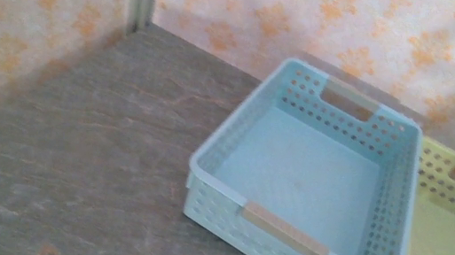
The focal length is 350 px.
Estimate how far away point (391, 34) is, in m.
0.476
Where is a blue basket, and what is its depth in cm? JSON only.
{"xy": [302, 181], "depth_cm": 45.8}
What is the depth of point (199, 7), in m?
0.572
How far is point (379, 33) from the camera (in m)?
0.482
